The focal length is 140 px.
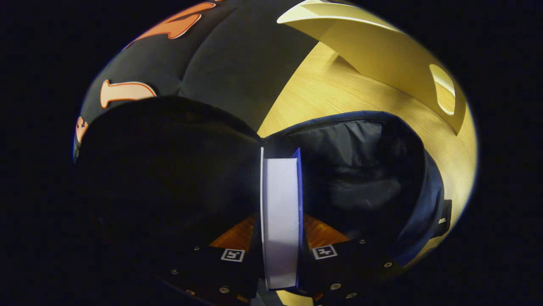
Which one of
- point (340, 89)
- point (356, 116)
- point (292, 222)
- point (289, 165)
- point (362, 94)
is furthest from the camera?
point (340, 89)

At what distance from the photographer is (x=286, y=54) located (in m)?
0.33

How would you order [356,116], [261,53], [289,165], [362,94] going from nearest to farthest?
[289,165] < [356,116] < [362,94] < [261,53]

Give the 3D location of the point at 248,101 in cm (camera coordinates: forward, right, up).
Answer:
(44.7, -8.5, 22.2)

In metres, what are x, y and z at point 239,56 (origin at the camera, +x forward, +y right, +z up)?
(0.286, -0.097, 0.331)

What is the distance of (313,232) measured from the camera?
0.311 feet

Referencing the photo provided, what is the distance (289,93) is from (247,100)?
0.494 feet

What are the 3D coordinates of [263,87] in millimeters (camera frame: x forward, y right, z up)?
(420, -31, 272)

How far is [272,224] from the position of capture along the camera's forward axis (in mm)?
107

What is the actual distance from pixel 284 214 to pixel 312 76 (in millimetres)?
381

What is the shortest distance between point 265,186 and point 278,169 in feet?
0.07

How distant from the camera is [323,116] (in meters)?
0.26

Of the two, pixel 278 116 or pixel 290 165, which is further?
pixel 278 116

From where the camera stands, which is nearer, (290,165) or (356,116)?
(290,165)

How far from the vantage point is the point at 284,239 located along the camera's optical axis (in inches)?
3.95

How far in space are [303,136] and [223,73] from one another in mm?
331

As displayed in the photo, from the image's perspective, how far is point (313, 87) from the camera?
30.0 cm

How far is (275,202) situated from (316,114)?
0.800 ft

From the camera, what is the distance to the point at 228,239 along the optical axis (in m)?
0.09

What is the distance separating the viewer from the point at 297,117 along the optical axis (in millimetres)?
342

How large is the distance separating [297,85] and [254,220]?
41.2cm

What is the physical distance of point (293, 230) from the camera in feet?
0.34
